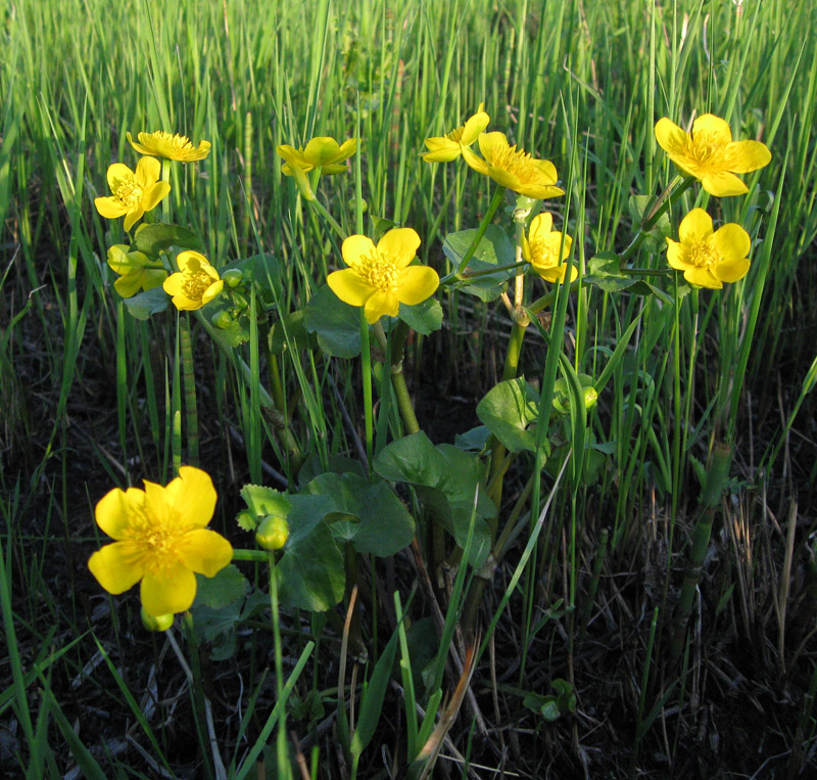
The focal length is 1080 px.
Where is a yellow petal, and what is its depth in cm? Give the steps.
Location: (192, 496)
Edges: (184, 466), (201, 528)
Size in pixels = √((201 - 184)² + (528 - 466)²) = 64 px
Physical size ≈ 1.8 cm
Depth = focal length · physical size / size in pixels = 1080 · 1.8 / 64 = 30.4 cm
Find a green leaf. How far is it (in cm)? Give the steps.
Location: (511, 413)
Edges: (503, 381), (519, 451)
Size in pixels = √((519 - 503)² + (451 - 381)²) = 72 px
Physical size ≈ 2.5 cm
Depth = focal length · physical size / size in pixels = 1080 · 2.5 / 72 = 37.5 cm
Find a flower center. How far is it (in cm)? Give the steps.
Location: (515, 163)
Edges: (491, 149), (538, 177)
Size in pixels = √((538 - 491)² + (177 - 149)²) = 55 px
Physical size ≈ 1.8 cm
Depth = focal length · physical size / size in pixels = 1080 · 1.8 / 55 = 35.3 cm
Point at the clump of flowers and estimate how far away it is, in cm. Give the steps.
Location: (159, 542)
Edges: (118, 593), (198, 468)
Size in pixels = √((198 - 118)² + (593 - 468)²) = 148 px
Physical size ≈ 4.1 cm
Depth = focal length · physical size / size in pixels = 1080 · 4.1 / 148 = 29.9 cm
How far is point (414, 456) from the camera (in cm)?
36.3
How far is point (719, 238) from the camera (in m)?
0.356
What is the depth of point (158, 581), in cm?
29.3
